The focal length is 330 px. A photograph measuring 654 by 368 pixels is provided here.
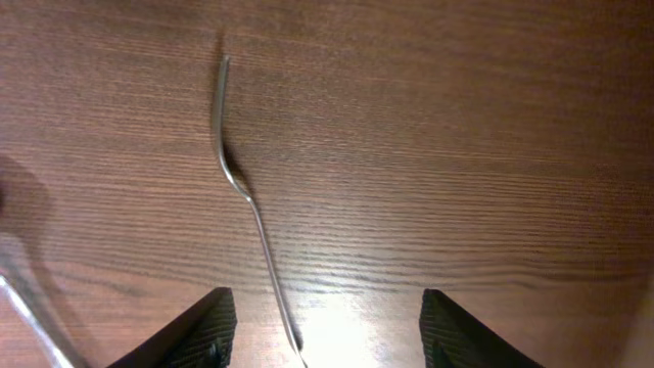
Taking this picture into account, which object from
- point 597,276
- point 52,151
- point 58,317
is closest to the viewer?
point 52,151

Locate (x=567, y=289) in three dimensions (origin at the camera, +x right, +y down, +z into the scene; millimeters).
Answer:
(185, 81, 249)

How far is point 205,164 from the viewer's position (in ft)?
0.597

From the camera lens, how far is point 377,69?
185 mm

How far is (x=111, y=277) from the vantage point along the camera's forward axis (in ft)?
0.620

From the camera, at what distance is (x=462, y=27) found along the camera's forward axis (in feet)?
0.614

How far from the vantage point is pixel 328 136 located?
7.47 inches

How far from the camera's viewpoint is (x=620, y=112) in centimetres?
21.8

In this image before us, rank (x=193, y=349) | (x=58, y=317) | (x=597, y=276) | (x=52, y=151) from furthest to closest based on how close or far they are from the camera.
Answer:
1. (x=597, y=276)
2. (x=58, y=317)
3. (x=52, y=151)
4. (x=193, y=349)

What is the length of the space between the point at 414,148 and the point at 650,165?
7.08 inches

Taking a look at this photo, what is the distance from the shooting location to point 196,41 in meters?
0.167

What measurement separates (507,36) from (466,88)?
0.123 ft

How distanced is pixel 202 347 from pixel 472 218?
0.633 feet

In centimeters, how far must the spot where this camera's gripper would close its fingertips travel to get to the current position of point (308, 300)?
12.6

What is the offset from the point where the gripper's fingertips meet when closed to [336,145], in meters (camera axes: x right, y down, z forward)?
(0.008, -0.056, 0.097)

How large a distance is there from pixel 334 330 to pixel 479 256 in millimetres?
112

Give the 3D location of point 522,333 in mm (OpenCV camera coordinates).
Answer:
(153, 116, 252)

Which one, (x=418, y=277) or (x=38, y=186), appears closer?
(x=38, y=186)

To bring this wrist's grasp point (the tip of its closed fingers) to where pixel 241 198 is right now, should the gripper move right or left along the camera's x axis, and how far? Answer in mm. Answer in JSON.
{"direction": "left", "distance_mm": 47}

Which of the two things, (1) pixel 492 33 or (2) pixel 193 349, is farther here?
(1) pixel 492 33

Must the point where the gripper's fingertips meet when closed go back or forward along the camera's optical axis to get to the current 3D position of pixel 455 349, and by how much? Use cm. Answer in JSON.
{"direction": "back", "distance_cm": 2.5}

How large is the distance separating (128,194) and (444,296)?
168 millimetres

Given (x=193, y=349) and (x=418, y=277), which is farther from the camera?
(x=418, y=277)

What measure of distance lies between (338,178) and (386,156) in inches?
1.24

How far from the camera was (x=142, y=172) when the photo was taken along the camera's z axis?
0.178 meters

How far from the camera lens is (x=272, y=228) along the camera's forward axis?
19.8 centimetres

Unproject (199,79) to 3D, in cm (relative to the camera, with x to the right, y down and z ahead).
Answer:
(-6.4, -5.4, 17.1)
